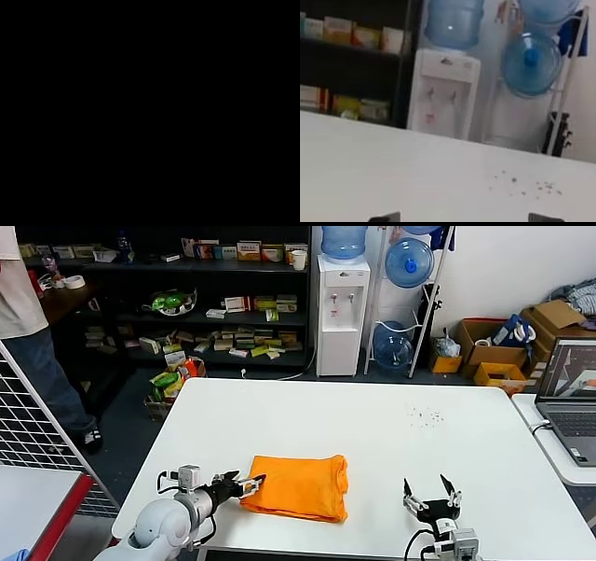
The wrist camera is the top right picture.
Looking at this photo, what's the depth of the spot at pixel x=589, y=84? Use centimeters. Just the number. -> 190.3
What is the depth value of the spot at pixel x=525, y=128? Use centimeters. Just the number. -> 194.8
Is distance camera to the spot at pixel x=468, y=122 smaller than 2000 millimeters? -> Yes
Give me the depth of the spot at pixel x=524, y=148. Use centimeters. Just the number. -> 197.4
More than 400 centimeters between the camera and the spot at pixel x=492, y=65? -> No
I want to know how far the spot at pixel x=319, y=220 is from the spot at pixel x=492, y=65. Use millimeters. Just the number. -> 1636
